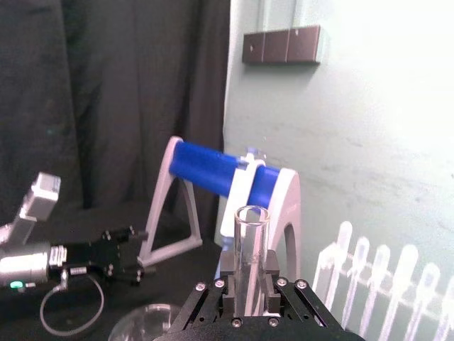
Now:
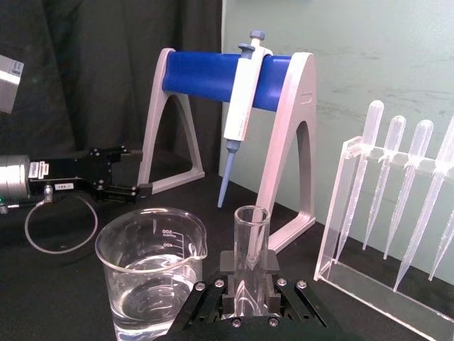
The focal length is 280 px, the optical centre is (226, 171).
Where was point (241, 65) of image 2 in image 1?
[237, 175]
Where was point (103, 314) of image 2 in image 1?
out of view
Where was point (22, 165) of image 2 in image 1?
[45, 253]
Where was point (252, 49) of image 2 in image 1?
[247, 163]
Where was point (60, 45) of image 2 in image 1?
[81, 118]
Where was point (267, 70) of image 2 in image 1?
[259, 179]
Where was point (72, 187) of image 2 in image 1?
[84, 270]
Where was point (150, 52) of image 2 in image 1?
[158, 123]
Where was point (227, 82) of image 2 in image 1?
[225, 179]
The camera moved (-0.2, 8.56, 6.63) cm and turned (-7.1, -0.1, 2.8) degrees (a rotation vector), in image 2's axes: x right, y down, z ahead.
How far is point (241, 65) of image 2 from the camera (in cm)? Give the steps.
Same point in image 1: (237, 175)
Lens distortion: small
Without the rotation = (237, 175) rotated by (7.1, 0.1, -2.8) degrees = (237, 140)
Shift in y = 140 - 65 = 75 px
Pixels from centre = 140 - 171 = -31 px
Depth = (focal length * move down - pixels from centre * move ahead) / shift = (280 * 8.56 - (-31) * 6.63) / 75 = (2396.8 - (-205.53)) / 75 = 2602.33 / 75 = 34.7 cm
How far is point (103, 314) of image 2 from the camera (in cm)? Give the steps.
Same point in image 1: out of view, so can't triangulate
Depth by eye: about 30.9 cm
